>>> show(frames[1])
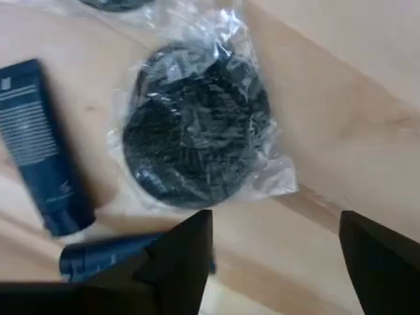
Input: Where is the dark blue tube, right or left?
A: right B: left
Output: B
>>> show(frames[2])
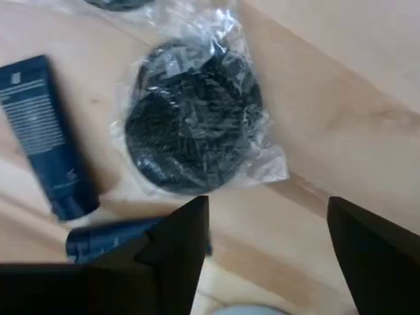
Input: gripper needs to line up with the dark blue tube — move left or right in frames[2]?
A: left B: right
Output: A
